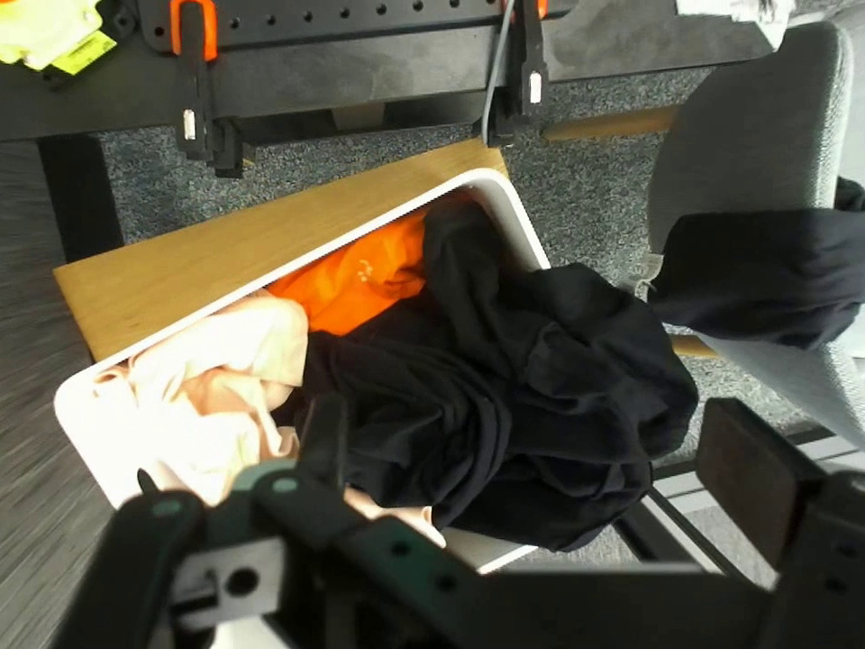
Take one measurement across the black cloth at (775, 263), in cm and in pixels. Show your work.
Physical size ~ 11.5 cm
Endpoints: (763, 211), (794, 346)
Size in the image = sqrt((794 - 763)**2 + (346 - 211)**2) = 139 px
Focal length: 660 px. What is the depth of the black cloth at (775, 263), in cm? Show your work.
Depth = focal length * physical size / size in the image = 660 * 11.5 / 139 = 54.6 cm
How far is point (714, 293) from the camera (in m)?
0.598
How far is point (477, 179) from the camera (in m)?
0.485
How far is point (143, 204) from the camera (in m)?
1.271
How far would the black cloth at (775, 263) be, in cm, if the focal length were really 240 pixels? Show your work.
Depth = focal length * physical size / size in the image = 240 * 11.5 / 139 = 19.9 cm
